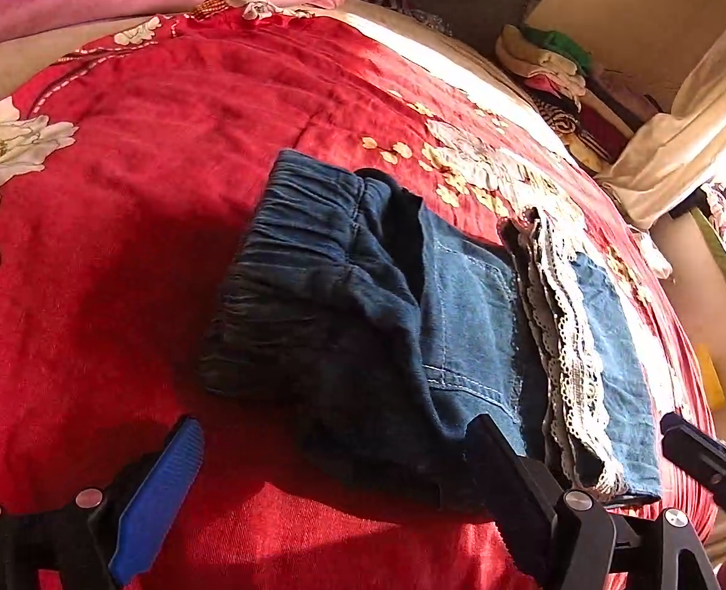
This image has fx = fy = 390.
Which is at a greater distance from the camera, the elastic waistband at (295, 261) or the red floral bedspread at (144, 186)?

Comparing the elastic waistband at (295, 261) with the red floral bedspread at (144, 186), the object at greater depth is the red floral bedspread.

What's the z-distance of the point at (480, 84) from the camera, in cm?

Seen from the camera, the point at (480, 84) lies at a depth of 86.4cm.

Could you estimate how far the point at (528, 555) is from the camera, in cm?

The distance between the lens and the point at (528, 555) is 6.5cm.

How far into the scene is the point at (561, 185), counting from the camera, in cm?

The camera is separated from the point at (561, 185) by 55.5cm.

